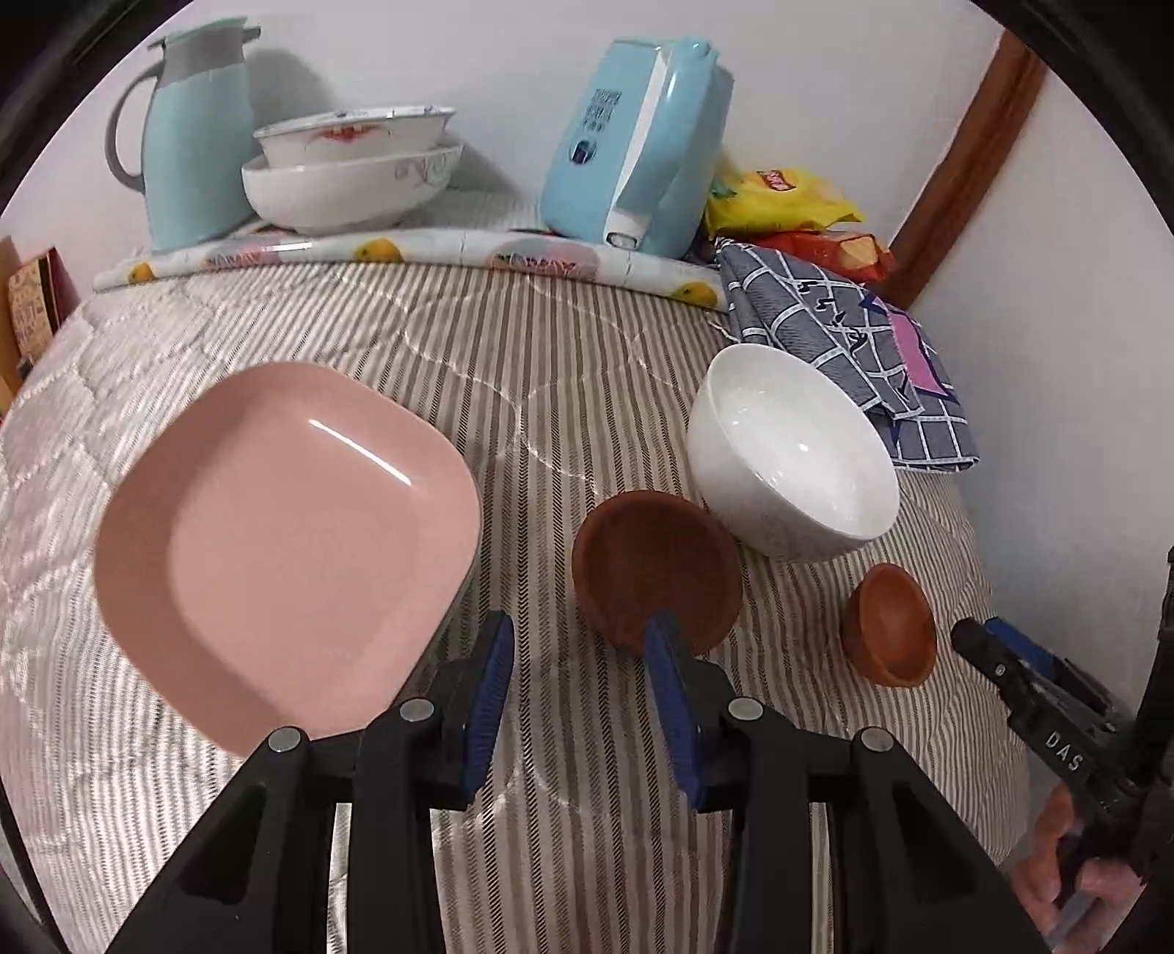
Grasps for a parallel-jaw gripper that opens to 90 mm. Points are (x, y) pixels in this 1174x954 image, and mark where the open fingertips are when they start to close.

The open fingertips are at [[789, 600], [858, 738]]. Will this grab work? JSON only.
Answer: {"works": false, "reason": "slips"}

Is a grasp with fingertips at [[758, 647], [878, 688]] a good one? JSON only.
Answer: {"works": false, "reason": "finger_hits_object"}

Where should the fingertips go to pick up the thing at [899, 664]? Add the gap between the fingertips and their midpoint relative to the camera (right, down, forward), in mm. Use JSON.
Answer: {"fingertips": [[847, 567], [894, 709]], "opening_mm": 90, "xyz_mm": [167, 73, 210]}

